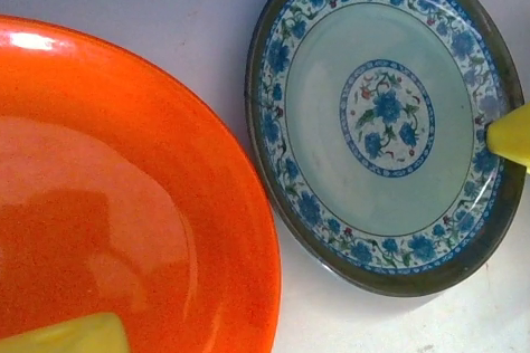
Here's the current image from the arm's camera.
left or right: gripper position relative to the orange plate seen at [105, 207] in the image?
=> right
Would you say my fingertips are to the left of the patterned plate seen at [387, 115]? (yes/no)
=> Yes
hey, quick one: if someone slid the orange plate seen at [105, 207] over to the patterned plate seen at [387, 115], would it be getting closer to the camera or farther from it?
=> farther
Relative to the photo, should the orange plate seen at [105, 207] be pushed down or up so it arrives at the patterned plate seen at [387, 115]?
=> up
